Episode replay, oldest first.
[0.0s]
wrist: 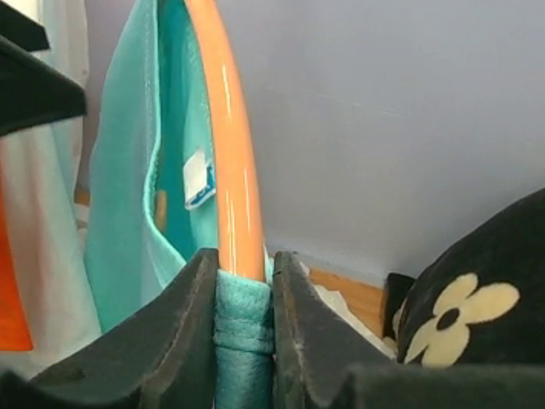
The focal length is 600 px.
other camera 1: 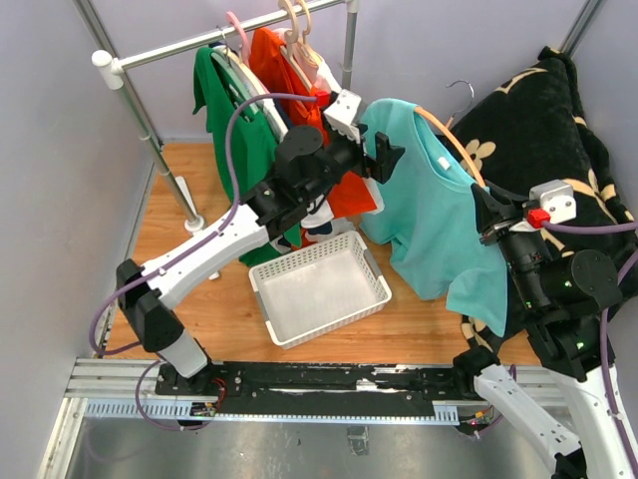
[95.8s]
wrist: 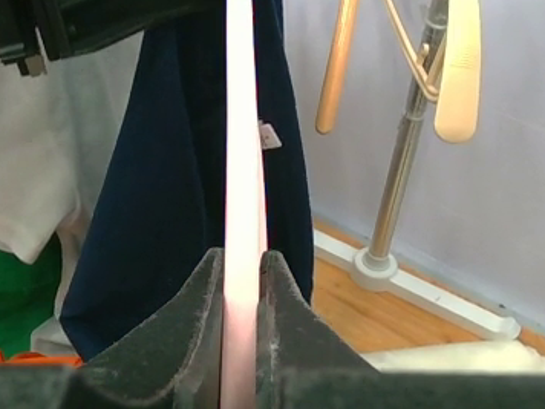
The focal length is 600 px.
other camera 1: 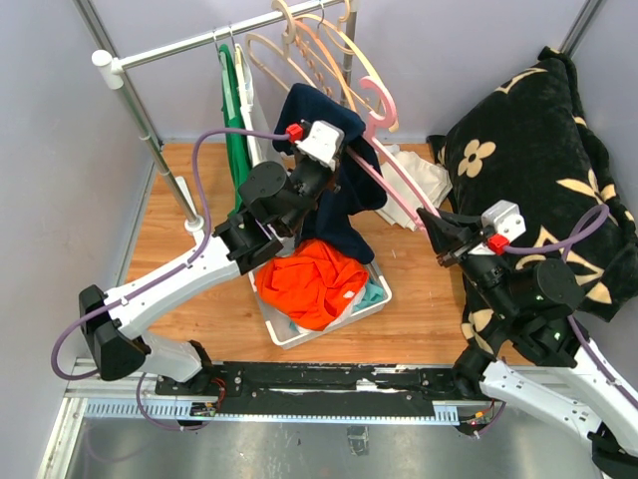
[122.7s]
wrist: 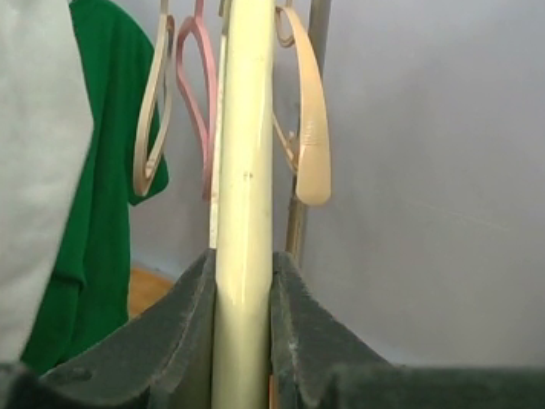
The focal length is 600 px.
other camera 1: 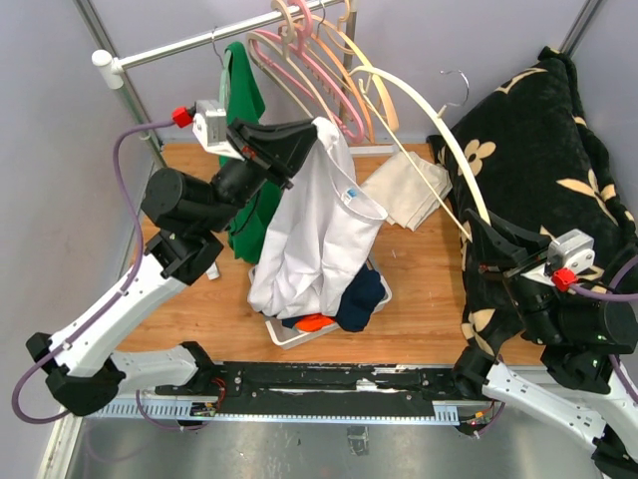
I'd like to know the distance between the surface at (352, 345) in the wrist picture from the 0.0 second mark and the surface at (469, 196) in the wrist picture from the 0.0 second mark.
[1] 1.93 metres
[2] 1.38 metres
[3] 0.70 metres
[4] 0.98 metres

[3]

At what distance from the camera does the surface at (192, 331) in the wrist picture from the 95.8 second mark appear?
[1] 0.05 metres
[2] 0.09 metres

[2]

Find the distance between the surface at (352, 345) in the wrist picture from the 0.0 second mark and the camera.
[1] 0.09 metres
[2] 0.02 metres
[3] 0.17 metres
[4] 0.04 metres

[1]

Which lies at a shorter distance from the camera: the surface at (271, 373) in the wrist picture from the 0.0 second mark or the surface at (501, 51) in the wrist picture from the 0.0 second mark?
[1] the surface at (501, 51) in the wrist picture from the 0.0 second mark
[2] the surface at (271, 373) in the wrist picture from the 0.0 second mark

[2]

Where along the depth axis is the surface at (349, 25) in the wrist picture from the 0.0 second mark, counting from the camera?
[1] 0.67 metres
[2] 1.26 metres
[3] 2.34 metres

[1]

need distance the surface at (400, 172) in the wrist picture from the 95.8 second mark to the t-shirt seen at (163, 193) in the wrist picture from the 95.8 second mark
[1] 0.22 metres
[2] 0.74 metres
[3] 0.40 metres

[3]

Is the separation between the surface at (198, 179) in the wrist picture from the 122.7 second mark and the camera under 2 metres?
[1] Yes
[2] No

[1]

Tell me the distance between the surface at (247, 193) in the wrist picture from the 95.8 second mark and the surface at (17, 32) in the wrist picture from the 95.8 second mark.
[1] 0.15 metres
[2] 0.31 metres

[1]

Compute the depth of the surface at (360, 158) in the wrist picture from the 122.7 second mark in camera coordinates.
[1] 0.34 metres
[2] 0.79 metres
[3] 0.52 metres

[2]

